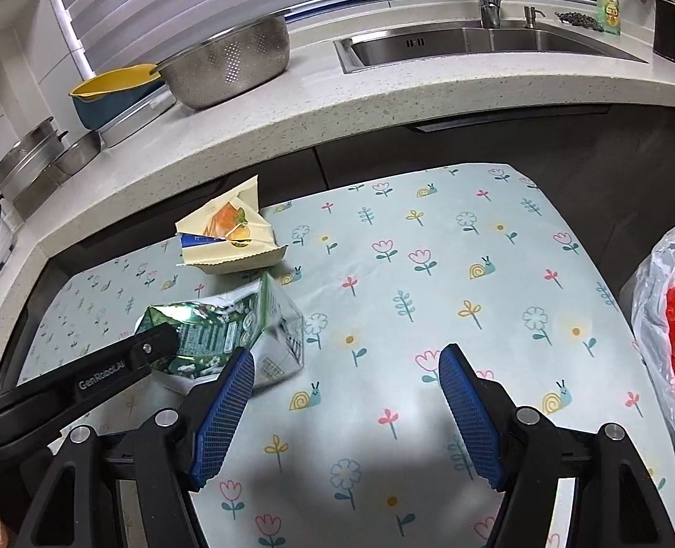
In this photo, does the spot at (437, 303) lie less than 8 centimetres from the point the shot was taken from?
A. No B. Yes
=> A
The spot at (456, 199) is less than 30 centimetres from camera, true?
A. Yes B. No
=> A
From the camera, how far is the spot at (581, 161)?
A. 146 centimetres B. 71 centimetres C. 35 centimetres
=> C
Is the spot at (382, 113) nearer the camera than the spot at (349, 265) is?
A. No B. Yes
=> A
